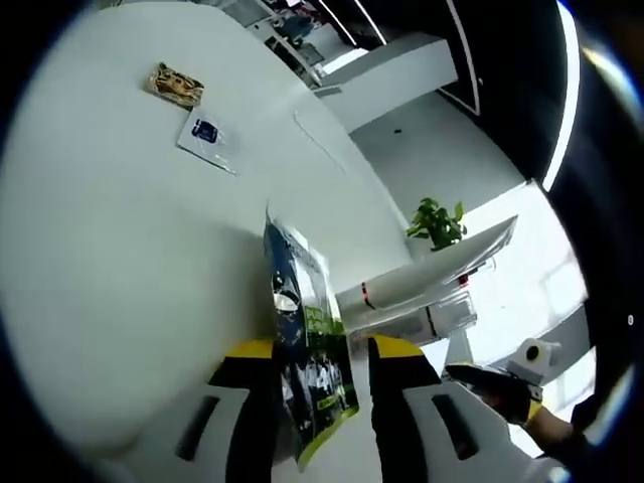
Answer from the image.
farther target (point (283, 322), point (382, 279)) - Point (382, 279).
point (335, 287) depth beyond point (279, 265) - 4.4 inches.
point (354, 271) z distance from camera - 11.0 inches.
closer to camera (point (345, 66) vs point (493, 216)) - Point (493, 216).
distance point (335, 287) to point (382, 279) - 2.2 inches.
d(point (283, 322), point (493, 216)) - 111.8 inches.
